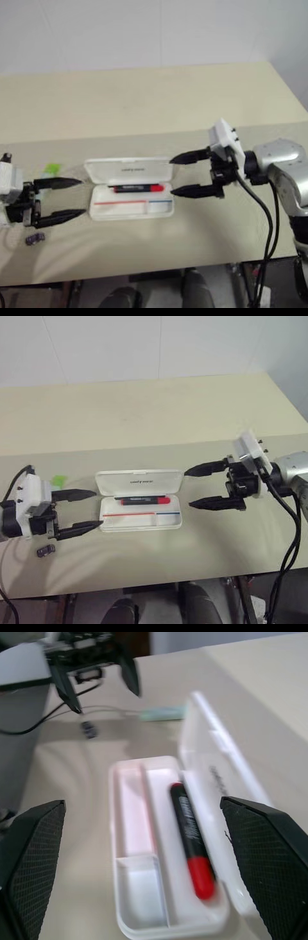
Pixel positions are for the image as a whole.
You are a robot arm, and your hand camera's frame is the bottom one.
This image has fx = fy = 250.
In the real world, how wide is the red marker at column 190, row 847? -> Looks like 1.8 cm.
Give me the range from the camera to the red marker at column 190, row 847. -> It's roughly 22.2 cm from the lens.
